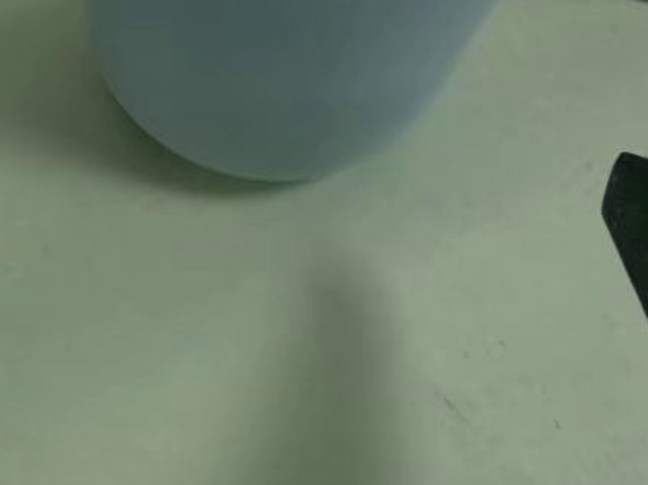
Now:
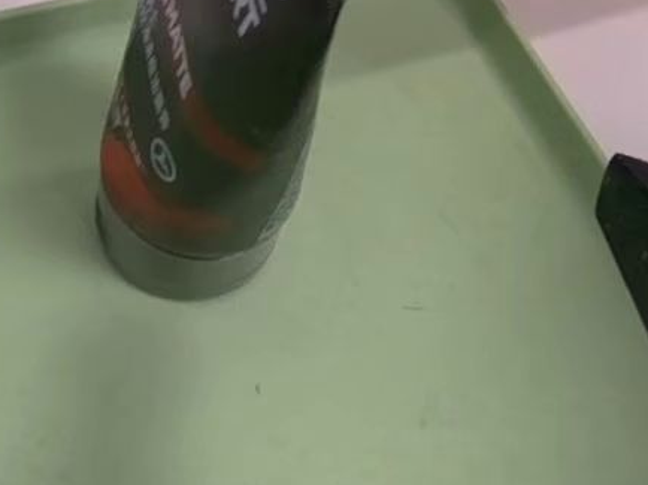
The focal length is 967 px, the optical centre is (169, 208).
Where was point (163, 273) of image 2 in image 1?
out of view
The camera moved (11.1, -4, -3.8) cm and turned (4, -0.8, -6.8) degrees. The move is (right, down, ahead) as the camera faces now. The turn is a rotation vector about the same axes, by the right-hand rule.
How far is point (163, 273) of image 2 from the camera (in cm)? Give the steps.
In image 1: out of view, so can't triangulate
Depth ≈ 23.4 cm
